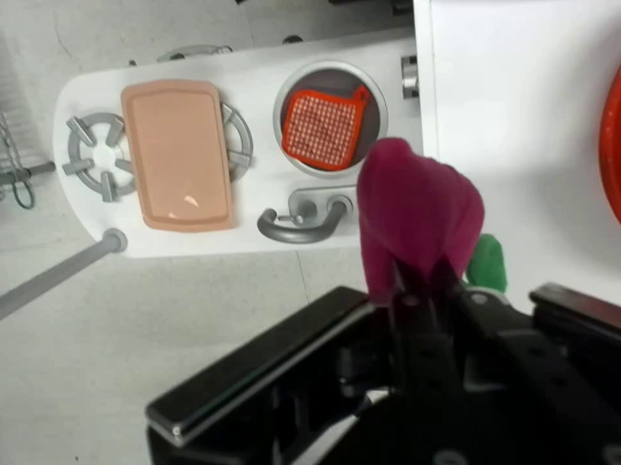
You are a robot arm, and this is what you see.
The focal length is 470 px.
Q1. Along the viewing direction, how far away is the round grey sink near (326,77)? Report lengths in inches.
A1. approx. 26.0 inches

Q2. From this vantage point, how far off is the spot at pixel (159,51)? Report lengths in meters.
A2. approx. 1.149 meters

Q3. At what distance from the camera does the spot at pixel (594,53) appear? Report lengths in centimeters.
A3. approx. 24.5 centimeters

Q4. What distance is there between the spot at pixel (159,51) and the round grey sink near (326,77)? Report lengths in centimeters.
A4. approx. 65.5 centimeters

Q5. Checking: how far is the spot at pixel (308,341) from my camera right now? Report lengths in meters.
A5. approx. 0.108 meters

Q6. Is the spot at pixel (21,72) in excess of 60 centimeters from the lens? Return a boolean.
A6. true

